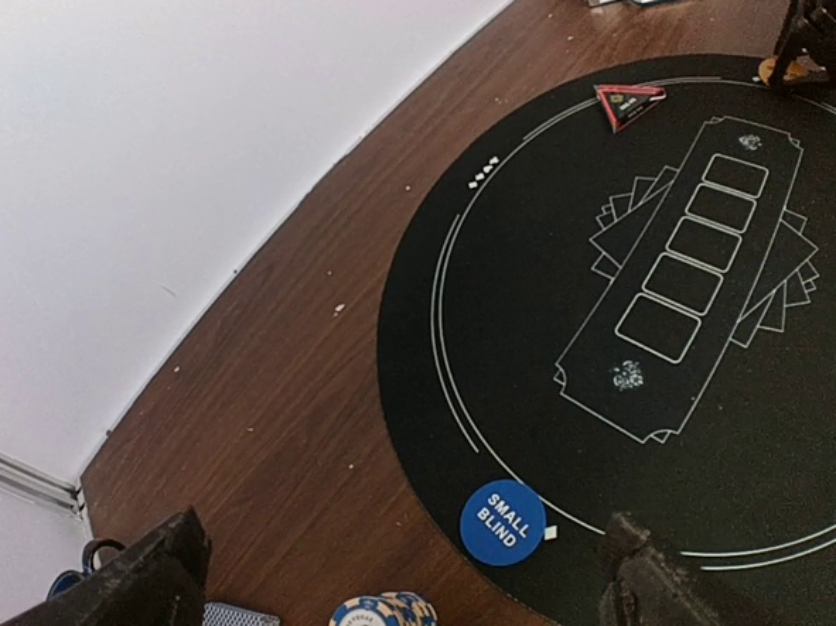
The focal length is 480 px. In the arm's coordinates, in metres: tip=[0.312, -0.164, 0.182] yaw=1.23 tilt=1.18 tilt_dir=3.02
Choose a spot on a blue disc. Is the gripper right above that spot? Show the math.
Blue disc: pixel (504, 516)
Where the gripper would land: (553, 589)
Error right in the image: about -0.022 m
Error up in the image: about 0.044 m
Image right, in the arm's axes = (cos(yaw), sin(yaw)) = (cos(1.23), sin(1.23)) = (0.334, 0.942)
Image up, in the arm's axes = (-sin(yaw), cos(yaw)) = (-0.942, 0.334)
Move = error right * image right + error up * image up = -0.022 * (0.334, 0.942) + 0.044 * (-0.942, 0.334) = (-0.049, -0.006) m
Target = tip + move = (0.312, -0.164) + (-0.049, -0.006) = (0.263, -0.170) m
Length of the move = sqrt((-0.049)^2 + (-0.006)^2) = 0.049 m
Lined up (within 0.02 m)? 0.049 >= 0.02, so no
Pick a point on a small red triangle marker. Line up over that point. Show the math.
Small red triangle marker: pixel (624, 102)
Where the gripper would land: (553, 589)
Error right in the image: about 0.145 m
Error up in the image: about 0.354 m
Image right, in the arm's axes = (cos(yaw), sin(yaw)) = (cos(1.23), sin(1.23)) = (0.334, 0.942)
Image up, in the arm's axes = (-sin(yaw), cos(yaw)) = (-0.942, 0.334)
Move = error right * image right + error up * image up = 0.145 * (0.334, 0.942) + 0.354 * (-0.942, 0.334) = (-0.285, 0.255) m
Target = tip + move = (0.312, -0.164) + (-0.285, 0.255) = (0.027, 0.091) m
Length of the move = sqrt((-0.285)^2 + 0.255^2) = 0.382 m
Lined up already (within 0.02 m)? 0.382 >= 0.02, so no
